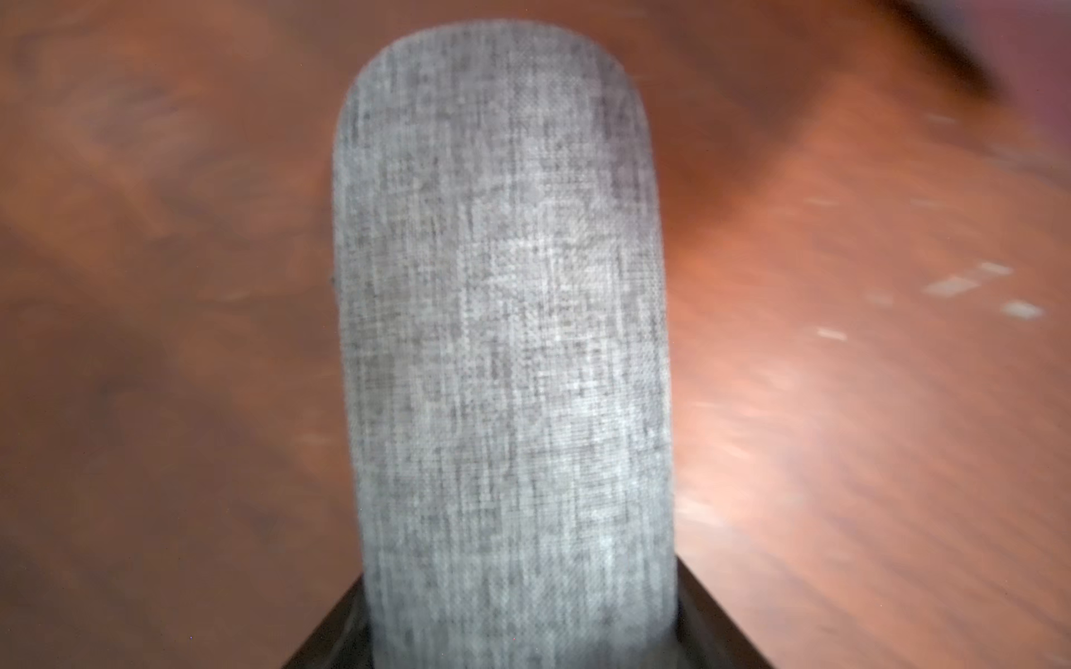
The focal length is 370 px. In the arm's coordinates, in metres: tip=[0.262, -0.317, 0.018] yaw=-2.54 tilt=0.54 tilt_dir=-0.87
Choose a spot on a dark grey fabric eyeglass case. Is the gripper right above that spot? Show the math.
Dark grey fabric eyeglass case: pixel (500, 277)
Going straight down, the gripper lands at: (532, 536)
Offset right in the picture ≈ -0.003 m
Offset up in the picture ≈ 0.057 m
Picture right, in the arm's axes = (cos(yaw), sin(yaw)) = (cos(-2.54), sin(-2.54)) = (-0.824, -0.566)
Picture up, in the arm's axes = (-sin(yaw), cos(yaw)) = (0.566, -0.824)
Move = offset right × picture right + offset up × picture up = -0.003 × (-0.824, -0.566) + 0.057 × (0.566, -0.824) = (0.035, -0.045) m
Target = tip + move = (0.262, -0.317) + (0.035, -0.045) = (0.297, -0.362) m
Length of the move = √(0.035² + (-0.045)²) = 0.057 m
Lined up (within 0.02 m)? 0.057 ≥ 0.02, so no
